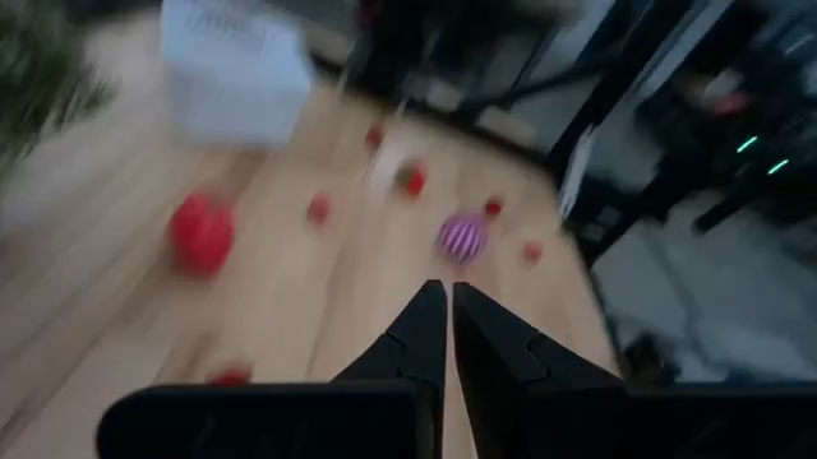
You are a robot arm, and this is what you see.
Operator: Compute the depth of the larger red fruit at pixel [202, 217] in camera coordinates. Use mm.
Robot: 319 millimetres
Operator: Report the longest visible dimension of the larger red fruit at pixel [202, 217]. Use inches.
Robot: 2.6 inches
